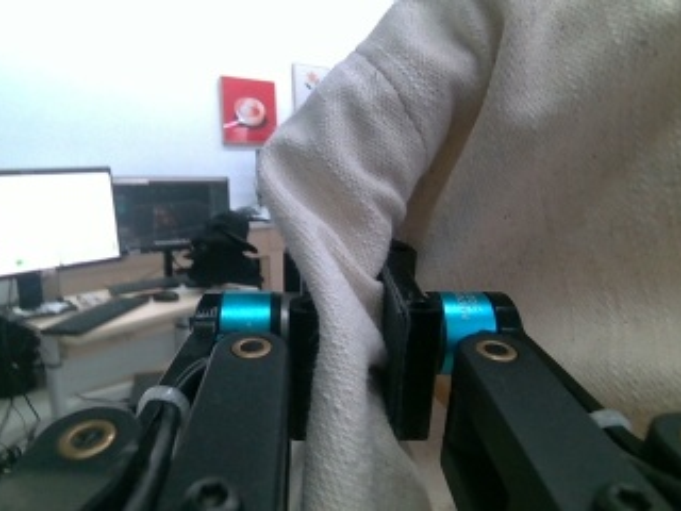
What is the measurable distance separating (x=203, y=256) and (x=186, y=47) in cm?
208.2

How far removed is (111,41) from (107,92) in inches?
12.71

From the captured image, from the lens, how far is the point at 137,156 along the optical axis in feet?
9.91

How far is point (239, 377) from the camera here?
68mm

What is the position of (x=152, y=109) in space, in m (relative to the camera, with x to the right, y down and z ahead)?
(-1.290, -0.997, 3.051)

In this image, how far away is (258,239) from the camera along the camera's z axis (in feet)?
10.13

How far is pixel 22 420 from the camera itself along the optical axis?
2.16m

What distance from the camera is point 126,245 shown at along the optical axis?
1.89 m

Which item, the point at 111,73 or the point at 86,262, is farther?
the point at 111,73

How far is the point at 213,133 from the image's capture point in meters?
3.40

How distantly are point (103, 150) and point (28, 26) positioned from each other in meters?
0.78

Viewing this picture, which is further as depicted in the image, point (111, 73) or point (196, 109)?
point (196, 109)

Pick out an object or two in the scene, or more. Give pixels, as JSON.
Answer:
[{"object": "cream cloth", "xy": [571, 192]}]

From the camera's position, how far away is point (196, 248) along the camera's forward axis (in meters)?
1.80

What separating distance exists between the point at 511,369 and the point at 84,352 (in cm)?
198.8

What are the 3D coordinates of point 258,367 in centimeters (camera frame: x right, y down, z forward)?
(-1.3, 1.7, 7.1)

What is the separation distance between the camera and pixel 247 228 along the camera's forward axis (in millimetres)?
1918

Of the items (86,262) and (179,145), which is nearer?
(86,262)
